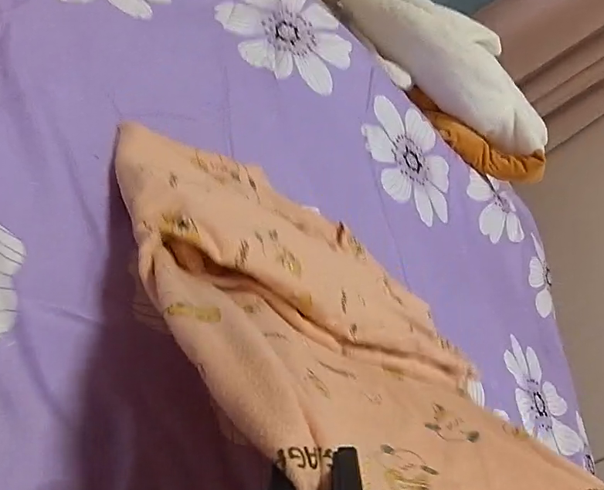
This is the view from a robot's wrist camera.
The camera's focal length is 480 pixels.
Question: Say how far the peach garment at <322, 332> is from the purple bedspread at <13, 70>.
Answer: 11.2 inches

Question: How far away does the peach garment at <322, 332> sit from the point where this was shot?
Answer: 8.8 inches

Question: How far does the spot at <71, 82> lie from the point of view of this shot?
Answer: 12.6 inches

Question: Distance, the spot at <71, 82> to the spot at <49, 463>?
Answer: 10.9 inches

